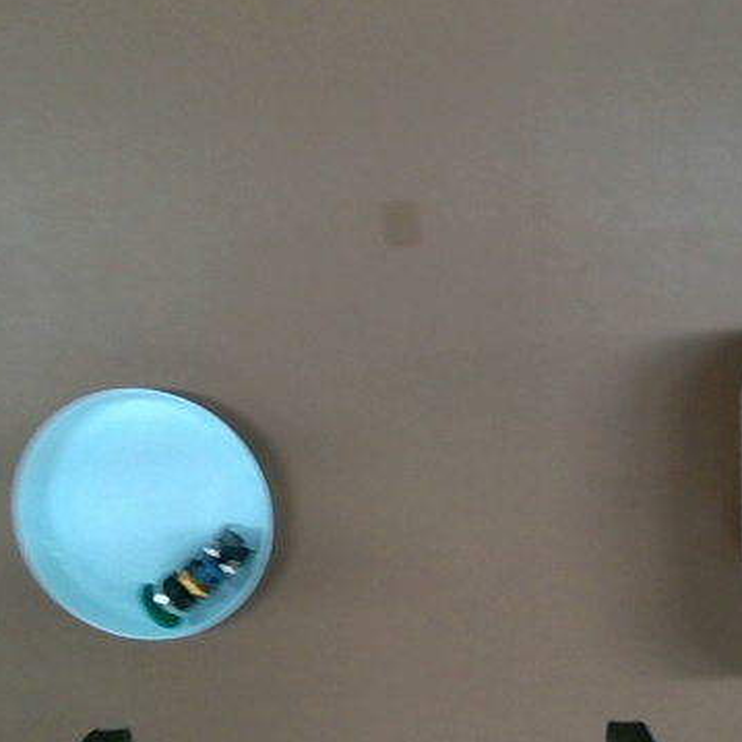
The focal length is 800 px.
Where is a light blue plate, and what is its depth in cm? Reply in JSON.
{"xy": [133, 476], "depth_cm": 58.1}
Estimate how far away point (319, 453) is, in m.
0.577
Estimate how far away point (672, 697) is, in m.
0.597
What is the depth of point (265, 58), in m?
0.533
